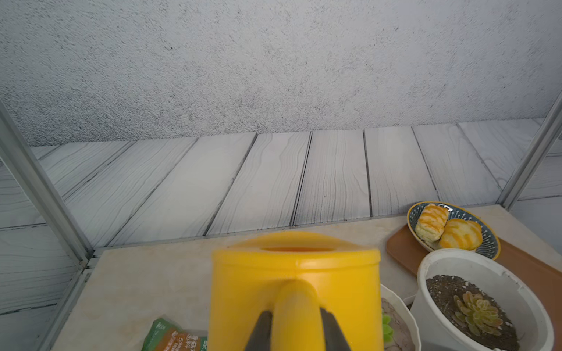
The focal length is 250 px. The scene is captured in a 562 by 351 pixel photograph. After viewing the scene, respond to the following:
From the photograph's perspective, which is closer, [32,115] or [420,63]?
[32,115]

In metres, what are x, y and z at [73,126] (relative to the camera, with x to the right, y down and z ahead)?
(-0.375, -0.082, 0.461)

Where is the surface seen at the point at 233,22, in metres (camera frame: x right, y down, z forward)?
(-0.079, -0.244, 0.426)

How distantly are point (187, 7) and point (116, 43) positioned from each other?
0.127 m

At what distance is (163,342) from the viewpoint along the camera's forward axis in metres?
0.422

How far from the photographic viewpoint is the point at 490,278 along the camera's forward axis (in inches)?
15.68

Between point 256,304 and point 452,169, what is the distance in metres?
0.754

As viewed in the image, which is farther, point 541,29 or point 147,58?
point 541,29

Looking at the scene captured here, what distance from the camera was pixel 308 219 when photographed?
0.664 m

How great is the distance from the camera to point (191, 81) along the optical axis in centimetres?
46.2

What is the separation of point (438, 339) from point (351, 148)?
0.374m

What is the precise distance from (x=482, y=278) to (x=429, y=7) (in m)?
0.464

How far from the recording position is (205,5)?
16.01 inches

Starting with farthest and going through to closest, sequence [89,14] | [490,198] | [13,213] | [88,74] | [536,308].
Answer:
[490,198] > [13,213] > [88,74] > [89,14] > [536,308]

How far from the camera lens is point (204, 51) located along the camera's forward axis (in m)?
0.441

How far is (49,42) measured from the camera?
0.392 meters

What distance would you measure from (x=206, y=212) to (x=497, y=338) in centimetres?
57.7

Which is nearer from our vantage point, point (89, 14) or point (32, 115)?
point (89, 14)

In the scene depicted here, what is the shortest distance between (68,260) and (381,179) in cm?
76.4

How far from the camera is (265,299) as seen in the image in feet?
0.266

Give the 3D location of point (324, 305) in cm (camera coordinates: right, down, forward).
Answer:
(1.4, 4.0, 8.1)

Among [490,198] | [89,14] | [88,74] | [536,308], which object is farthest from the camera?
[490,198]

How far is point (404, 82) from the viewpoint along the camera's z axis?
0.531 meters
